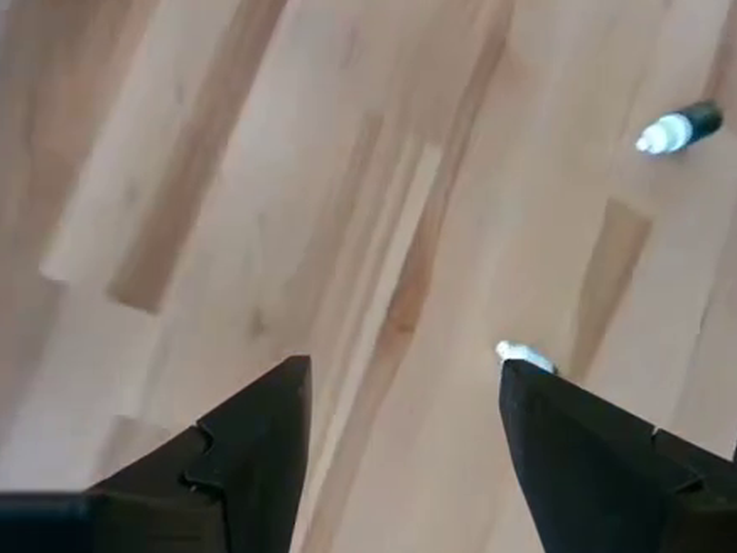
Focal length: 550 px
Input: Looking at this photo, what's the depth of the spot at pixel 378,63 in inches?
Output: About 9.6 in
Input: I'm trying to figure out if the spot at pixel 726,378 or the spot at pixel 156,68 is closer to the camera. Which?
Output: The spot at pixel 156,68
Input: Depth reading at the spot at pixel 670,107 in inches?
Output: About 11.7 in
